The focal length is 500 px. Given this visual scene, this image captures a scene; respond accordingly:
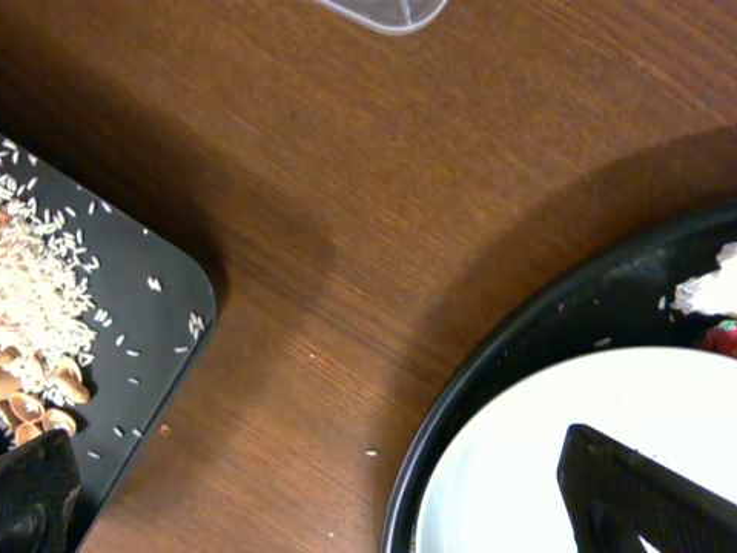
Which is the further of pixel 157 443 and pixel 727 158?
pixel 157 443

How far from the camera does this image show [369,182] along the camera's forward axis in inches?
8.96

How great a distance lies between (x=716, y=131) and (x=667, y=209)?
0.037m

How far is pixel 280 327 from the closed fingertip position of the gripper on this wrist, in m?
0.148

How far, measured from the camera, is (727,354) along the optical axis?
0.223 metres

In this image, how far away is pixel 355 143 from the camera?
225 millimetres

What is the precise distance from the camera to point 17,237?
0.743 feet

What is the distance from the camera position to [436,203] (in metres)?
0.228

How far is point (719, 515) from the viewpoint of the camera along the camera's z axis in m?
0.065

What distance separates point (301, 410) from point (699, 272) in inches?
7.29

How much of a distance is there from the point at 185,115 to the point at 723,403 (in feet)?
0.889

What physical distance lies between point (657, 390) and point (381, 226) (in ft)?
0.462

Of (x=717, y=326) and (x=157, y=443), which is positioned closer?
(x=717, y=326)

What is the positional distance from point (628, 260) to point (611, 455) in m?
0.152

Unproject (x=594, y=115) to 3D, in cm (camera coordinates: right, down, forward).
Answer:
(9.6, -6.9, 22.2)

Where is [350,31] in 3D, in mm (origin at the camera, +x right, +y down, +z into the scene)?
(-8, -107, 218)

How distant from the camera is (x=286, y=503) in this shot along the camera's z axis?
252 millimetres

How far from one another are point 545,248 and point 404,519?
141 mm

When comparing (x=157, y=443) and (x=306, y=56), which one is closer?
(x=306, y=56)

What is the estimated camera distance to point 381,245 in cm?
23.1

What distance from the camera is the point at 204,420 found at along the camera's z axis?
24.6 cm

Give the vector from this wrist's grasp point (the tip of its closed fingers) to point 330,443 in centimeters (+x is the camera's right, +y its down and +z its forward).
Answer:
(-0.9, 4.9, 15.2)

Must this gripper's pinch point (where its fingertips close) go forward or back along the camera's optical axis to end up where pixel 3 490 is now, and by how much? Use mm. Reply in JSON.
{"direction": "back", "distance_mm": 25}

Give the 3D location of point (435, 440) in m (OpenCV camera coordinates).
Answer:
(0.029, 0.074, 0.228)

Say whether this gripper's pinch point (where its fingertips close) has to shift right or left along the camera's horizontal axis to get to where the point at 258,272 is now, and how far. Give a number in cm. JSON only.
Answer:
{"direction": "left", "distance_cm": 4.3}
